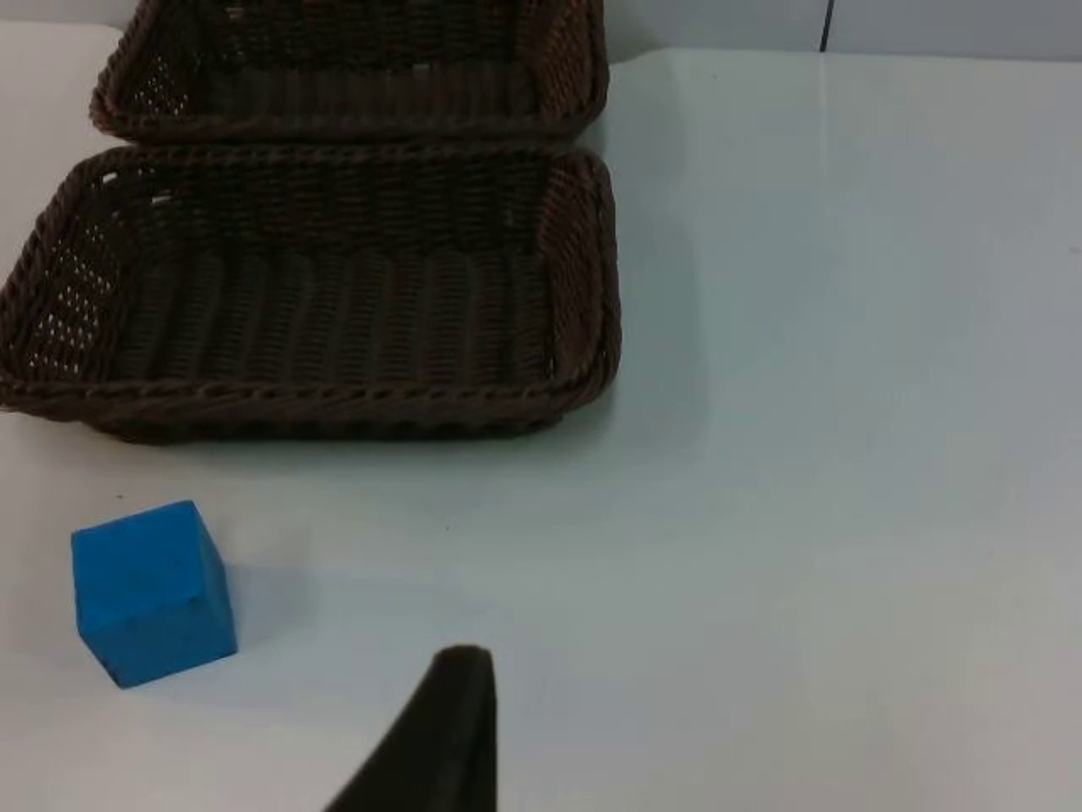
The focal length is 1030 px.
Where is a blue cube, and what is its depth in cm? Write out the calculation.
Location: (153, 596)
Opposite edges: (127, 518), (172, 673)
Size in pixels = sqrt((172 - 127)**2 + (673 - 518)**2) = 161 px
Real size ~ 6.7 cm
Distance = focal length * real size / size in pixels = 1030 * 6.7 / 161 = 42.9 cm
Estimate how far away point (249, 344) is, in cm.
54.4
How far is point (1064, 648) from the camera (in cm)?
42.7
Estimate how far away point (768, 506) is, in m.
0.479
